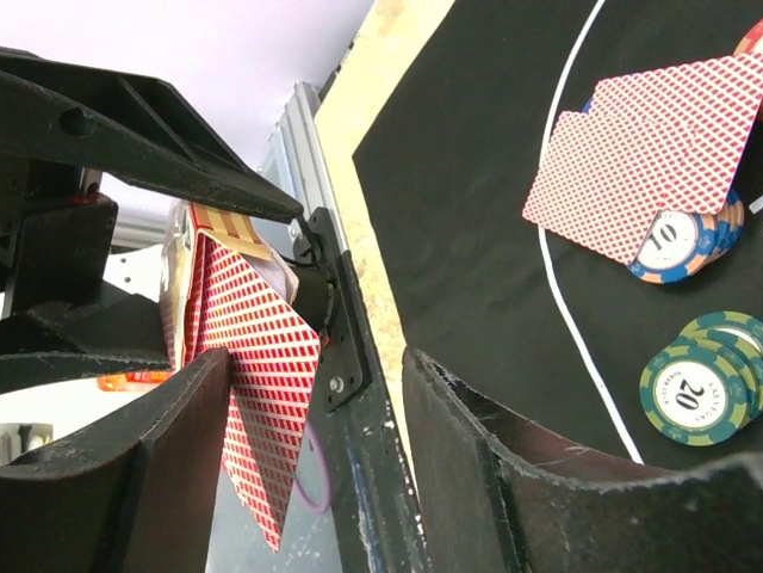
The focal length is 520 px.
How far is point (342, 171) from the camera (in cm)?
51.9
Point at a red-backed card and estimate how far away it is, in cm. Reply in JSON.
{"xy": [608, 172], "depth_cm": 25.4}
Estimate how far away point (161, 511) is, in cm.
7.6
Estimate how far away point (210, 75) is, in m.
0.61
